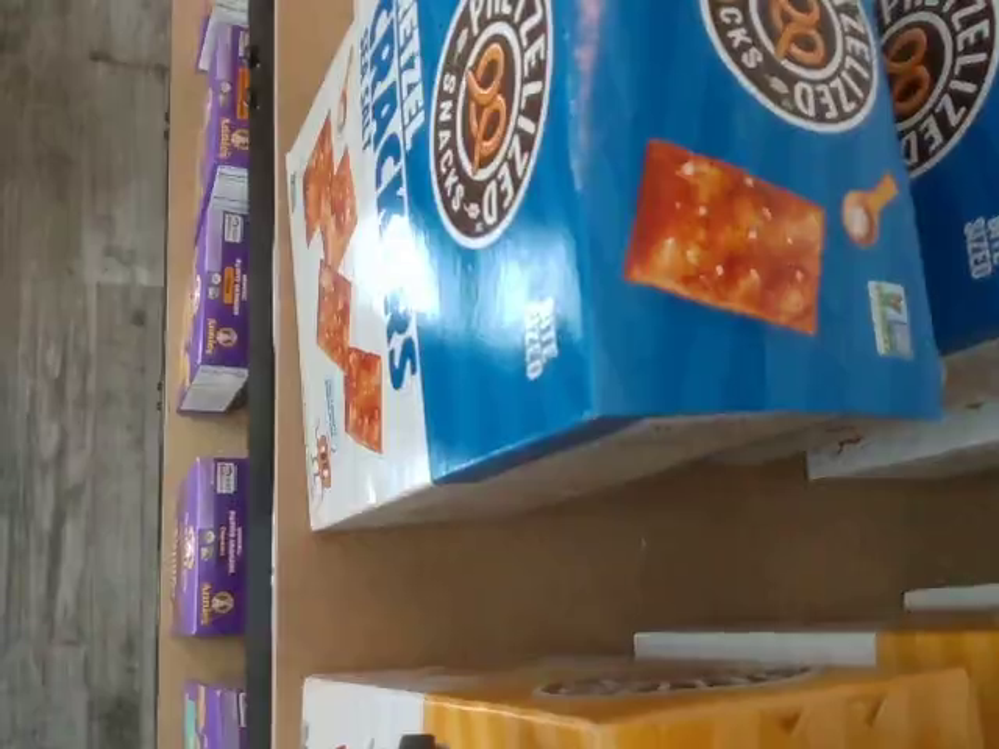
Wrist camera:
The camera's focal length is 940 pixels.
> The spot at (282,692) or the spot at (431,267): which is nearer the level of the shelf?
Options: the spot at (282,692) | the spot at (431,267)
the spot at (282,692)
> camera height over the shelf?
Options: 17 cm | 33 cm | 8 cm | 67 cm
33 cm
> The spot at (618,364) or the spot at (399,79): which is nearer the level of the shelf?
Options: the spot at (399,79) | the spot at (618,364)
the spot at (399,79)
